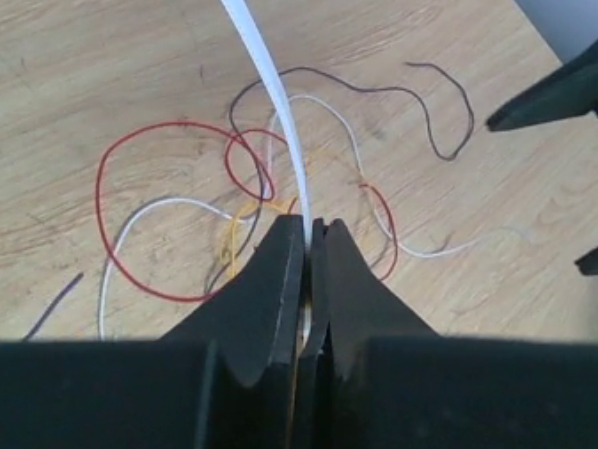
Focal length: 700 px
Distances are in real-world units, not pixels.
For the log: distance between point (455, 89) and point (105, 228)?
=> Around 35.4 cm.
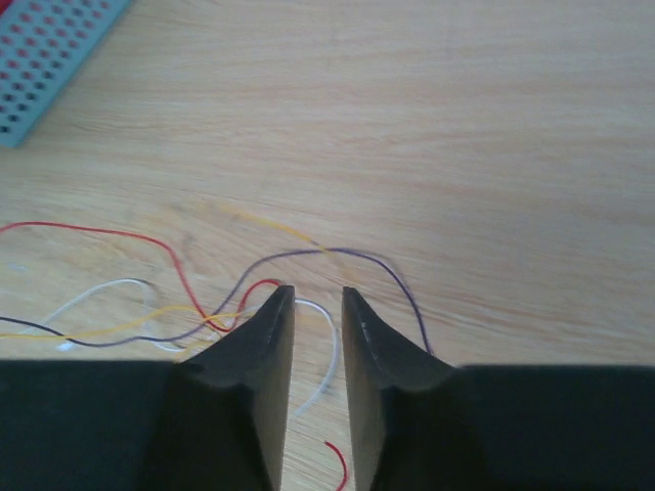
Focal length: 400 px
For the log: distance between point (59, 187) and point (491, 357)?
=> Around 41.6 cm.
